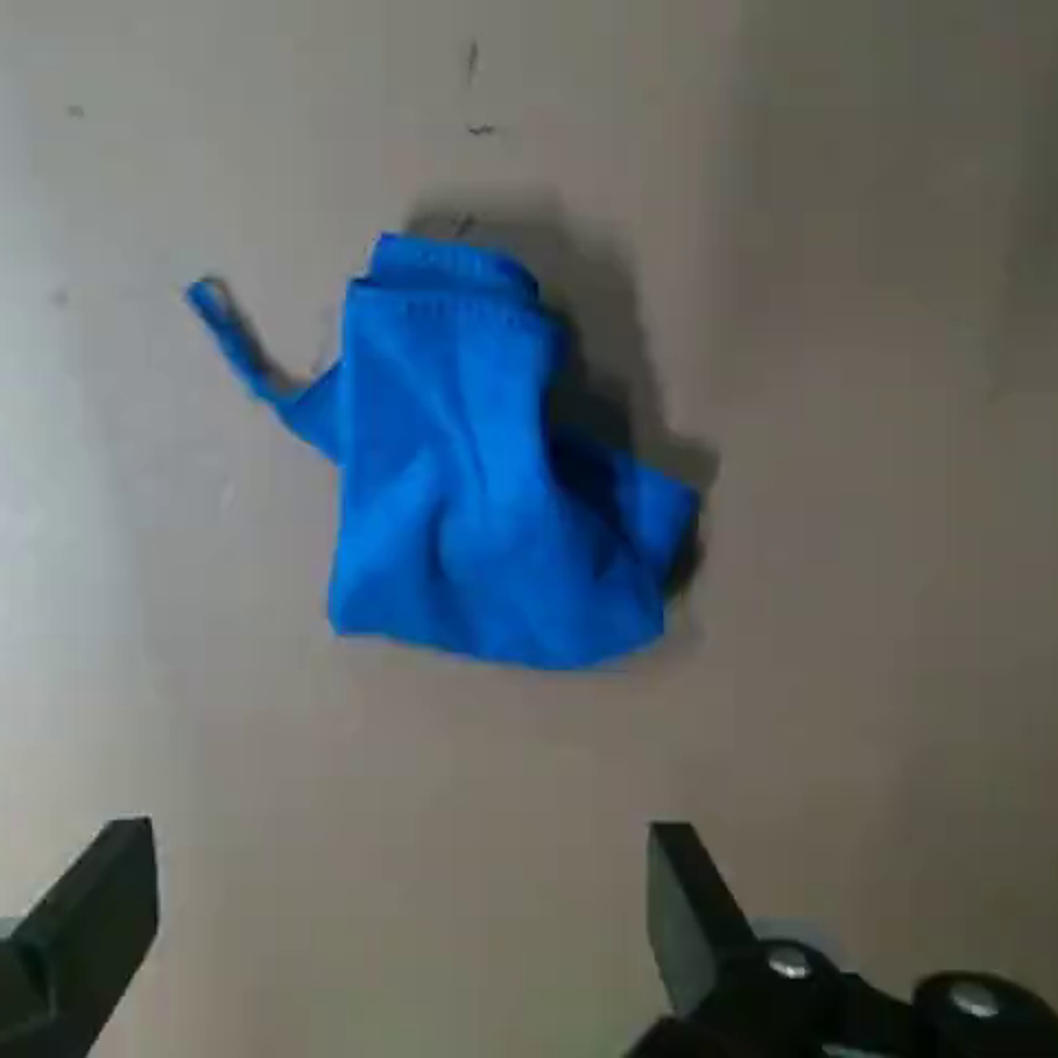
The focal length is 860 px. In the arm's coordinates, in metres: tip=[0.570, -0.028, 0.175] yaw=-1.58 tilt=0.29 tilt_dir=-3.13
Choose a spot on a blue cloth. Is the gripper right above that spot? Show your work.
Blue cloth: at (486, 497)
Where the gripper would land: (426, 535)
Gap right in the picture ≈ 0.019 m
Gap up in the picture ≈ 0.015 m
Picture right, in the arm's axes = (cos(yaw), sin(yaw)) = (cos(-1.58), sin(-1.58)) = (-0.009, -1.000)
Picture up, in the arm's axes = (-sin(yaw), cos(yaw)) = (1.000, -0.009)
Move = gap right · picture right + gap up · picture up = 0.019 · (-0.009, -1.000) + 0.015 · (1.000, -0.009) = (0.015, -0.019) m
Goal = tip + move = (0.570, -0.028) + (0.015, -0.019) = (0.585, -0.047) m
Length of the move = √(0.015² + (-0.019)²) = 0.024 m
Lined up (within 0.02 m)? 0.024 ≥ 0.02, so no
